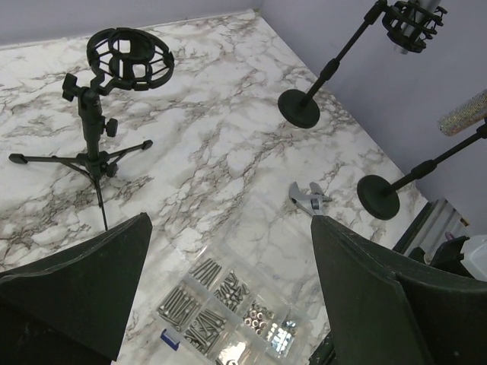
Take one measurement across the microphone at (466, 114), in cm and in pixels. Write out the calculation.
Real size ≈ 3.7 cm
Edges: (460, 105), (472, 124)
Apparent size = √((472 − 460)² + (124 − 105)²) = 22 px
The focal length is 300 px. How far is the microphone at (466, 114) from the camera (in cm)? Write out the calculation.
Depth = focal length × real size ÷ apparent size = 300 × 3.7 ÷ 22 = 50.5 cm
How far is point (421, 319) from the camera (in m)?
0.061
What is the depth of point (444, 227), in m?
0.722
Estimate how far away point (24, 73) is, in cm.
49.4
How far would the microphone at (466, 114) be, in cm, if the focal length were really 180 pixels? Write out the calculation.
Depth = focal length × real size ÷ apparent size = 180 × 3.7 ÷ 22 = 30.3 cm
